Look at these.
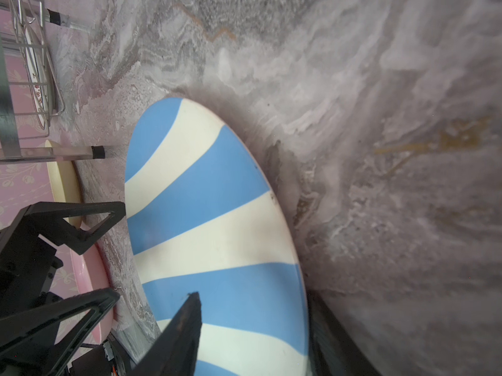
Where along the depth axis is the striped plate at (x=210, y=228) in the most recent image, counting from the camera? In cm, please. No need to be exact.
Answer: 13 centimeters
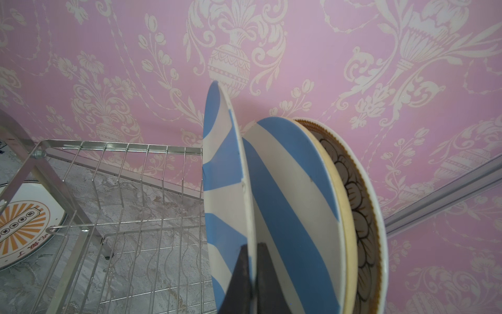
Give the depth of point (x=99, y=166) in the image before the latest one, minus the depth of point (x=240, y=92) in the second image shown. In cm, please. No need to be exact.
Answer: -5 centimeters
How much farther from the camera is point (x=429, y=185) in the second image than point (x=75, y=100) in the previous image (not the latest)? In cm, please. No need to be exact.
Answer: 12 centimeters
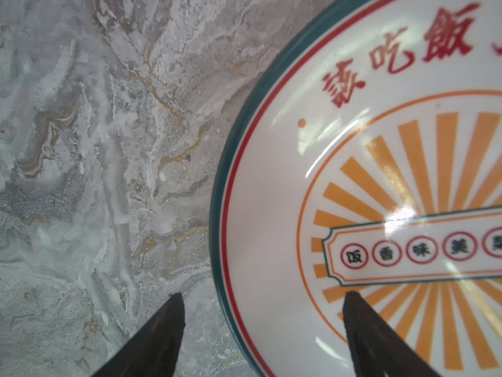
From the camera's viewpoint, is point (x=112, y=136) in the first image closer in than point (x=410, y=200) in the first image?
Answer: No
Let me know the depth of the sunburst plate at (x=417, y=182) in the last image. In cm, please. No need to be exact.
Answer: 8 centimeters
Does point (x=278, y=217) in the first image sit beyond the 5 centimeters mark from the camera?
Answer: Yes
